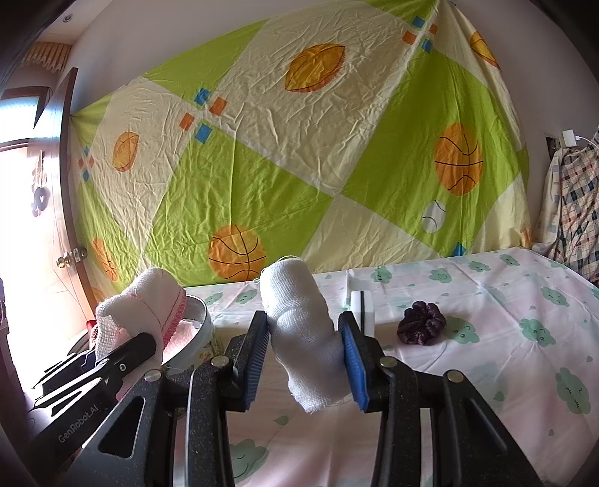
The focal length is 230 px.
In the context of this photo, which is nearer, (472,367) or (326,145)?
(472,367)

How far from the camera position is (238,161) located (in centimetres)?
44.8

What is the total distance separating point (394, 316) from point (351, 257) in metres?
0.226

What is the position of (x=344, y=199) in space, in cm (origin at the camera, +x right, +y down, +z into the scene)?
(8.7, -12.1, 45.8)

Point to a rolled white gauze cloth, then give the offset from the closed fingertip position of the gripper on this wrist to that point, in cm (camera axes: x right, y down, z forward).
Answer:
[300, 318], offset (-0.2, -0.8, -2.3)

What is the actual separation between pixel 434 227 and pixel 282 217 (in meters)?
0.335

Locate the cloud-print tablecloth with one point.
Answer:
(505, 337)

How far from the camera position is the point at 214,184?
47.0cm

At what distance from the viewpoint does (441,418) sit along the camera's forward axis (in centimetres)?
5.3

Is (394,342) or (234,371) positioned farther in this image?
(394,342)

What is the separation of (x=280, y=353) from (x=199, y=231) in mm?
484

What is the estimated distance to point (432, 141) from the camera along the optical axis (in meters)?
0.389

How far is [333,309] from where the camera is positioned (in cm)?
36.5

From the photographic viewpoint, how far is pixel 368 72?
349mm

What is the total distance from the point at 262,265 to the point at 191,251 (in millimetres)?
191

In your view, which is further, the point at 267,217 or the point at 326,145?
the point at 267,217

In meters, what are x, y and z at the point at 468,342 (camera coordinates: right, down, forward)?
(0.195, 0.100, 0.205)

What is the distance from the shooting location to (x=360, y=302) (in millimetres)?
257

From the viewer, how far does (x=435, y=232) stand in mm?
448
